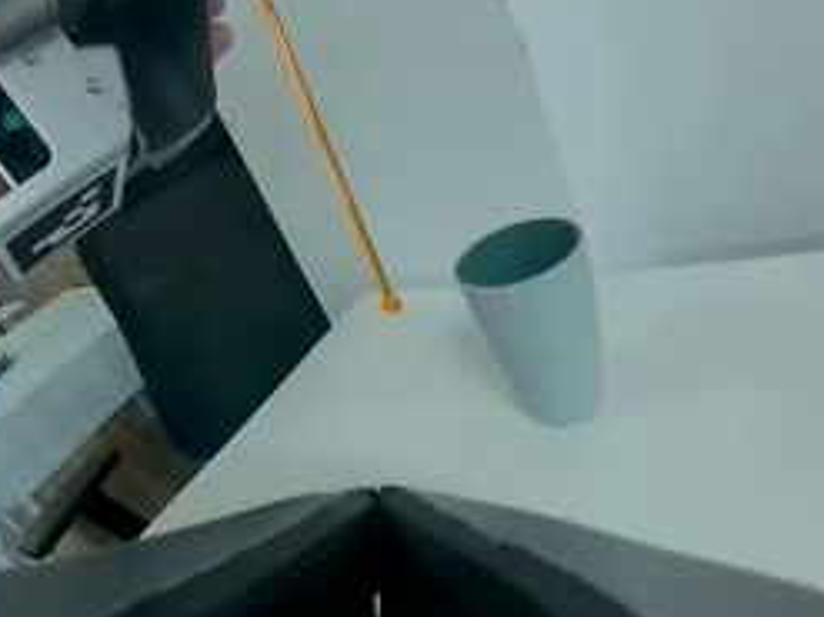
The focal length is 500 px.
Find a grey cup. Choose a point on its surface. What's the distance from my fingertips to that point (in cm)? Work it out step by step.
Where the fingertips would meet: pixel (349, 485), depth ≈ 10.7 cm
Grey cup: pixel (518, 318), depth ≈ 27.2 cm
Forward = object depth - fingertip depth = 27.2 - 10.7 = 16.5 cm
Right of the fingertips ≈ 8.3 cm
Down from the fingertips ≈ -1.4 cm
Total distance = sqrt(forward^2 + right^2 + down^2) = sqrt(16.5^2 + 8.3^2 + (-1.4)^2) = 18.5 cm
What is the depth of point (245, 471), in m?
0.403
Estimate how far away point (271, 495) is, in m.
0.366
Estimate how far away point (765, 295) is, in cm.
31.8
